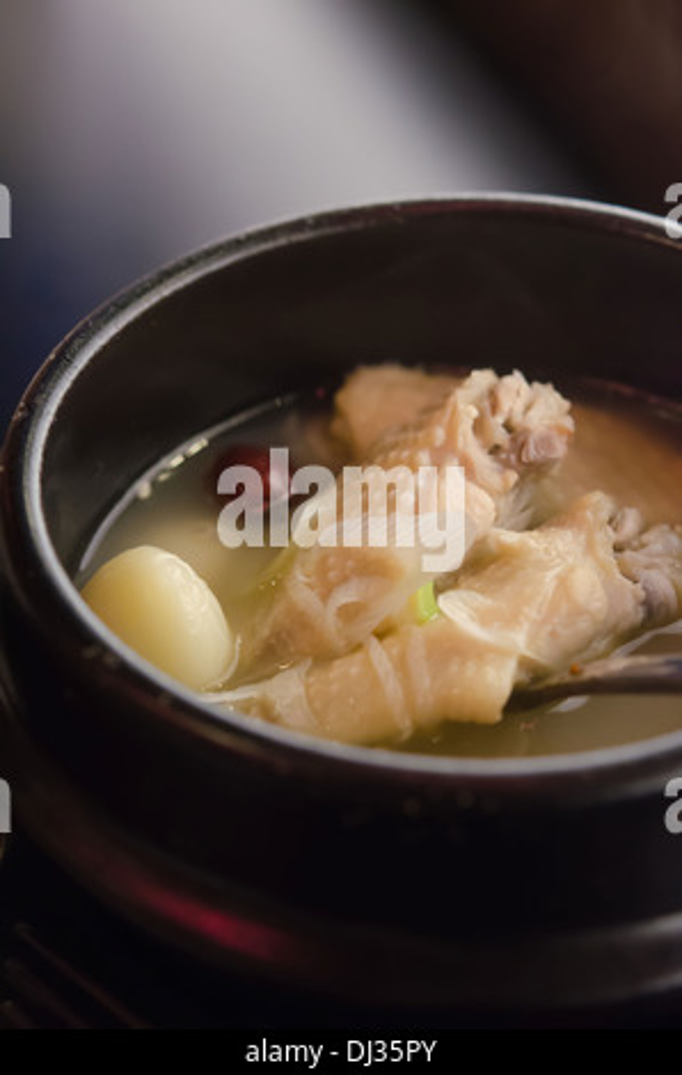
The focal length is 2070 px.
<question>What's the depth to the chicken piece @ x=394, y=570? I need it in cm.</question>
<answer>About 37.6 centimetres from the camera.</answer>
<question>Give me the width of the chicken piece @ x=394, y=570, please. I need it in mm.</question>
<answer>Looks like 40 millimetres.</answer>
